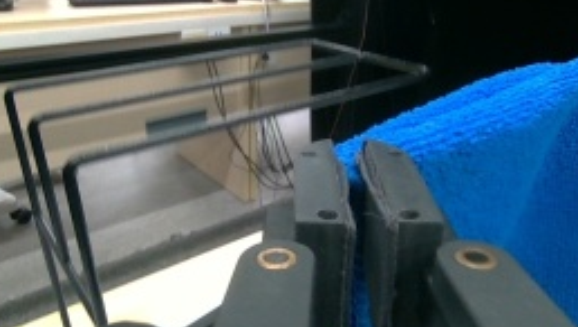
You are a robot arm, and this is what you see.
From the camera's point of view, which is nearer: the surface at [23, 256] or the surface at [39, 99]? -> Going with the surface at [39, 99].
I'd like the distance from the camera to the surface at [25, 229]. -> That's 1.66m.
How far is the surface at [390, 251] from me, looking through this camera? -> The camera is 0.08m from the surface at [390, 251].
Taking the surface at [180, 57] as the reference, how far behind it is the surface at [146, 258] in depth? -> About 0.43m.
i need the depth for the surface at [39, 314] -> Roughly 1.32m from the viewpoint.
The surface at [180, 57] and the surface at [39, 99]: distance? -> Straight line: 0.46m.
